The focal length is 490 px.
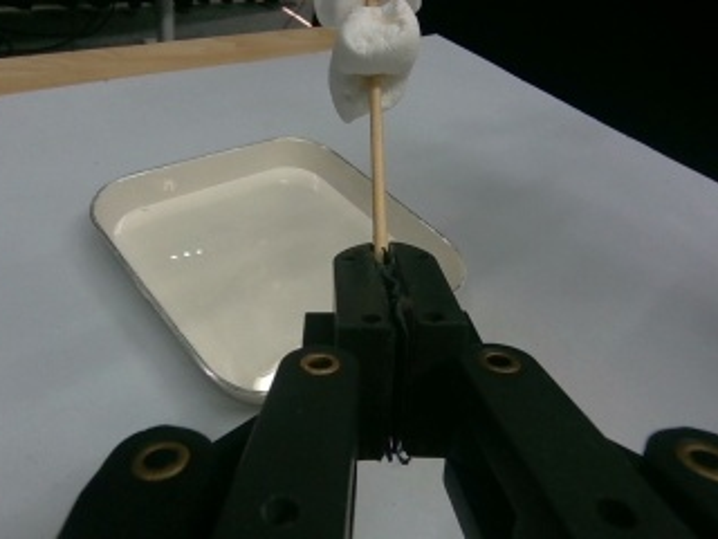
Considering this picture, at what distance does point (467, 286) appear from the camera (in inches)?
10.86

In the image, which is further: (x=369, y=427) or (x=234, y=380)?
(x=234, y=380)

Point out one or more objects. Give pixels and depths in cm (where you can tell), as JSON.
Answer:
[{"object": "thin wooden skewer", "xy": [375, 169]}, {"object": "empty white square tray", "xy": [243, 250], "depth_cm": 25.2}]

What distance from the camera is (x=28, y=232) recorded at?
0.748 ft

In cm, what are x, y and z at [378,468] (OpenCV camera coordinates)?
(0.7, 7.6, 18.7)

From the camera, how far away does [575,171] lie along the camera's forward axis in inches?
16.07

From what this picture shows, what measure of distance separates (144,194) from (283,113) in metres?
0.149

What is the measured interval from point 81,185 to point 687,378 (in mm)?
344

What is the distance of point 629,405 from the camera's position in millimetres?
242

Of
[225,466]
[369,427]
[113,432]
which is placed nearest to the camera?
[225,466]

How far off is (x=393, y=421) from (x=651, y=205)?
1.300ft

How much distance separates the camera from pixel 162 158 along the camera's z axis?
29.4cm

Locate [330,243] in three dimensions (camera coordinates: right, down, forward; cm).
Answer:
(-1.6, -1.4, 27.2)

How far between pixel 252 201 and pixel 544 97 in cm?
37.1

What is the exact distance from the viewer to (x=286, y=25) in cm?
219.7

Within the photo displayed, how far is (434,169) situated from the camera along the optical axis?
1.176 feet

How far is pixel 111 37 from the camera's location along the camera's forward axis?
1.716 m
